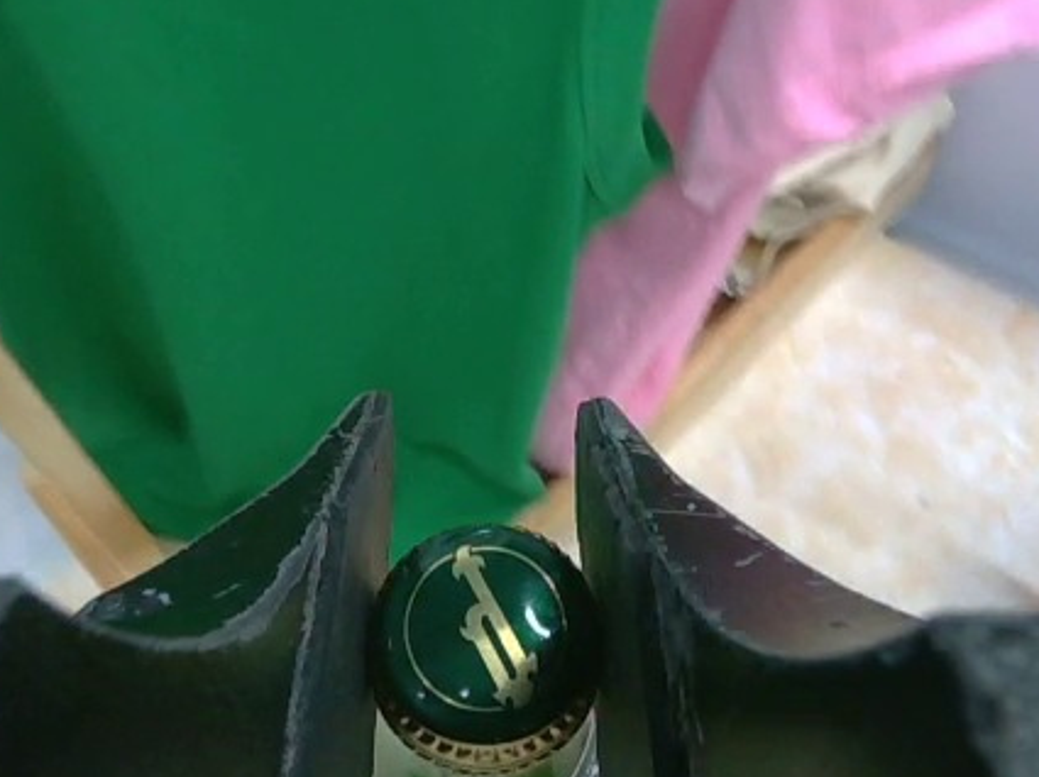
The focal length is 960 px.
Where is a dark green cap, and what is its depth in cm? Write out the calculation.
Position in the image: (485, 638)
Opposite edges: (485, 526), (485, 770)
Apparent span = 770 - 526 = 244 px
Actual span: about 2.7 cm
Depth = focal length * actual span / apparent span = 960 * 2.7 / 244 = 10.6 cm
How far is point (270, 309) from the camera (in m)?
0.376
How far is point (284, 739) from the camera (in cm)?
6.6
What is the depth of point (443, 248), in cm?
34.2
